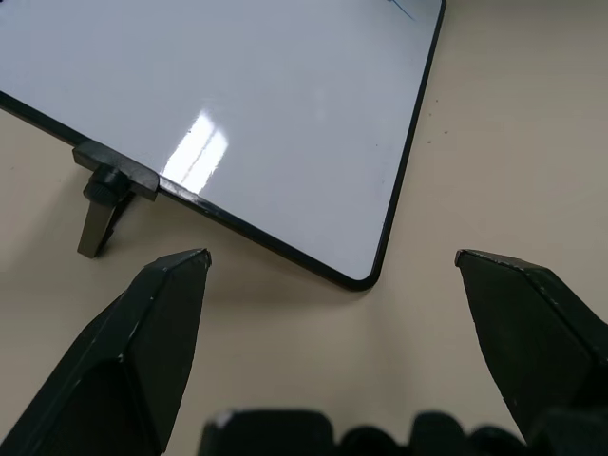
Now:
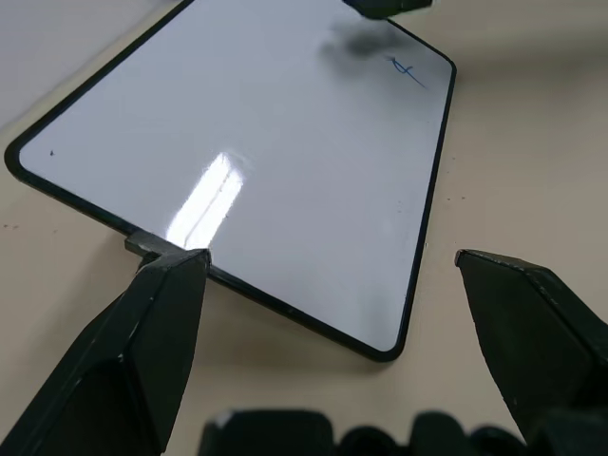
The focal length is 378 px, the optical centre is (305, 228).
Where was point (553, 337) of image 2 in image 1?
on the gripper
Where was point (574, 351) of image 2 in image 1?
on the gripper
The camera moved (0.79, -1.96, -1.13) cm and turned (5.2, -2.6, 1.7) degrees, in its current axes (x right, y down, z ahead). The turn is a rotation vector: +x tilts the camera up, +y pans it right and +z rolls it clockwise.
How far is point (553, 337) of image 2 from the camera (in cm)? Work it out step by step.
Same point in image 1: it moves with the camera, so can't triangulate
Estimated depth ≈ 6.6 cm
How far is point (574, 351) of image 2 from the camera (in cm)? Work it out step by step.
Same point in image 1: it moves with the camera, so can't triangulate
Estimated depth ≈ 6.2 cm
